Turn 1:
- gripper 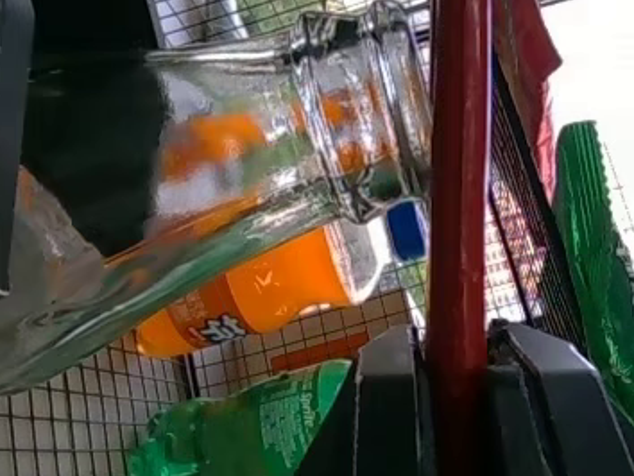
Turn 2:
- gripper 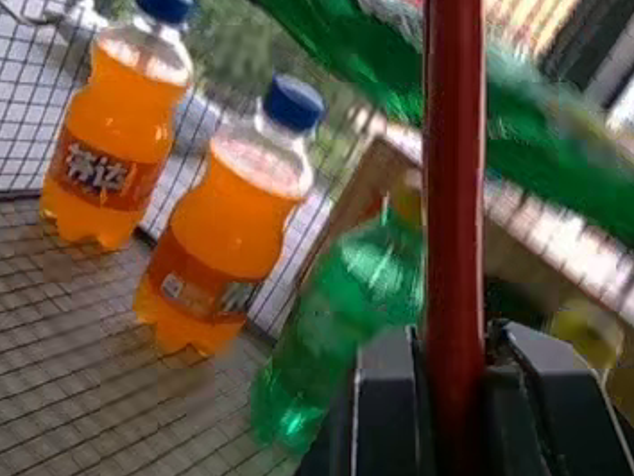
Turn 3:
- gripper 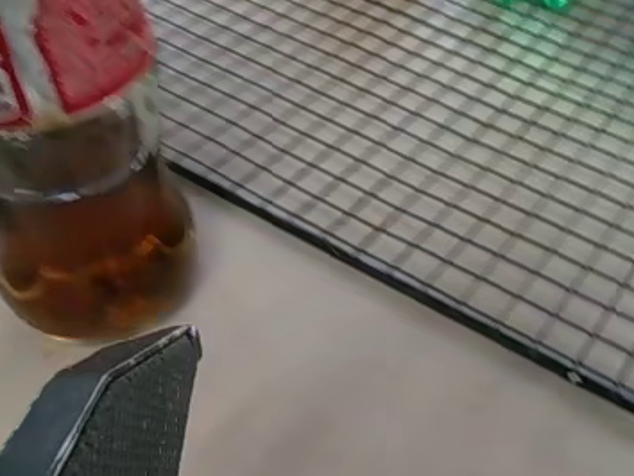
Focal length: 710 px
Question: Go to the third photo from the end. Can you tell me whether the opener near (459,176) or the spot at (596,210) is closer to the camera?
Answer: opener near (459,176)

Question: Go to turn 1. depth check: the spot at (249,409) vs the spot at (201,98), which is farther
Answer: spot at (249,409)

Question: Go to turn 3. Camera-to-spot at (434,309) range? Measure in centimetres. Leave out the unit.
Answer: 21.3

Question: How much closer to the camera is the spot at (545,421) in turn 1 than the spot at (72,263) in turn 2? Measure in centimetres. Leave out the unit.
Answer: 35.6

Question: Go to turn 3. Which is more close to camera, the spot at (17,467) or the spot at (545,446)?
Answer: spot at (17,467)

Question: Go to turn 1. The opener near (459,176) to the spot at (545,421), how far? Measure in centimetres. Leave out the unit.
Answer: 2.7

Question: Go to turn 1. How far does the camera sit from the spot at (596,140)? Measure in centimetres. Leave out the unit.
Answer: 19.0

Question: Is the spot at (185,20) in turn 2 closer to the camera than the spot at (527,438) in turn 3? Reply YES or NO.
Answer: NO

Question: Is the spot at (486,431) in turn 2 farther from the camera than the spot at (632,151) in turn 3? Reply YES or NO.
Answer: NO

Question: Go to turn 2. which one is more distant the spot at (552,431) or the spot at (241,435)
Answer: spot at (241,435)

